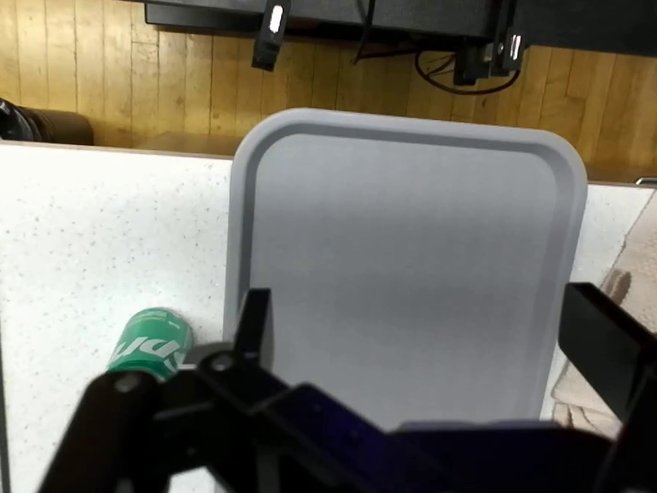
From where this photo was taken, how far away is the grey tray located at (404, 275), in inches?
18.8

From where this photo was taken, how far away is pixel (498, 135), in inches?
17.4

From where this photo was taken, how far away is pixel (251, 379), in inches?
4.1

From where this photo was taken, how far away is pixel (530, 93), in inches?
54.1

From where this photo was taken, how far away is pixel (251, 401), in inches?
3.8

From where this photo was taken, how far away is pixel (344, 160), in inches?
17.4

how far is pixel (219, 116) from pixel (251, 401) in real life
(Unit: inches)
48.6

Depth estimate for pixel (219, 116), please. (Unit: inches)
49.7

